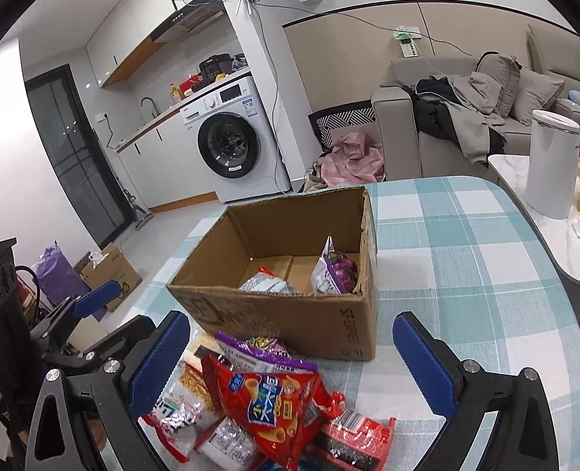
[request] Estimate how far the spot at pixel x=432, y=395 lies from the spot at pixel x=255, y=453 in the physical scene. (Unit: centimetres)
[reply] 18.9 centimetres
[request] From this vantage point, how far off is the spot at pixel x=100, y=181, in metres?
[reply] 2.314 metres
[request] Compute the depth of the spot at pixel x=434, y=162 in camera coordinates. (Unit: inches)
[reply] 48.4 inches
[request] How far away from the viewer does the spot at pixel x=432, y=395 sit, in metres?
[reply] 0.062 metres
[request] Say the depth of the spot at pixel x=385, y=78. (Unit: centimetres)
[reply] 209.7 centimetres
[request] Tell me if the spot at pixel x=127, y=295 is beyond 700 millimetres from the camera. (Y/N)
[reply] Y
